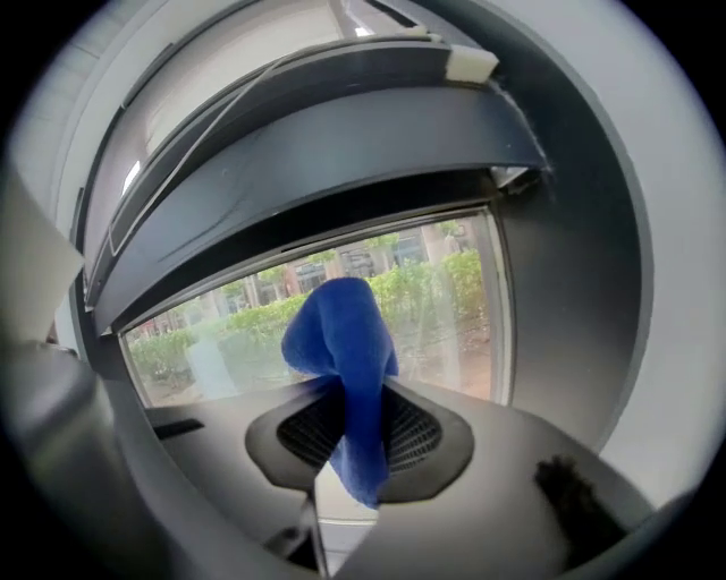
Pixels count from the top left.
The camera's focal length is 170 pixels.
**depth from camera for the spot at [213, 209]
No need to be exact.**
74 millimeters.

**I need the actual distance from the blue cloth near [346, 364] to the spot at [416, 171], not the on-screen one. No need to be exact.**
105 millimeters.

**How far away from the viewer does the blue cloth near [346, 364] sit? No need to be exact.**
91 millimeters.

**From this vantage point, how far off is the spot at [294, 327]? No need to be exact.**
114 millimeters.

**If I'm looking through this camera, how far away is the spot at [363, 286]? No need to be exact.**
109 millimeters.

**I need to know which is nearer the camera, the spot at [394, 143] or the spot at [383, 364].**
The spot at [394, 143].

